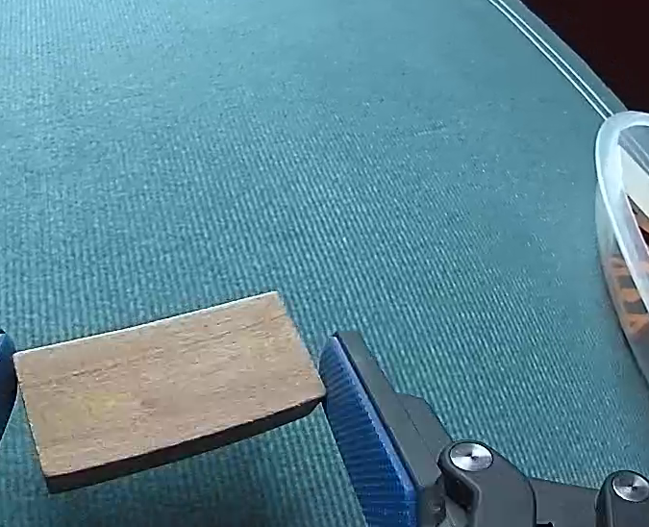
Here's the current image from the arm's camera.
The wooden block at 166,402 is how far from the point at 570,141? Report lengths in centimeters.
about 28cm
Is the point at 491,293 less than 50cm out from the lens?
yes
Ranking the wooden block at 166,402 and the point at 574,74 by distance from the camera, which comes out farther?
the point at 574,74
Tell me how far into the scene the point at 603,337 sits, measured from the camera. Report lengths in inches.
about 9in
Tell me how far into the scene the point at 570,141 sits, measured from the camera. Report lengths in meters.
about 0.31m
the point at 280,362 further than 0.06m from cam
yes
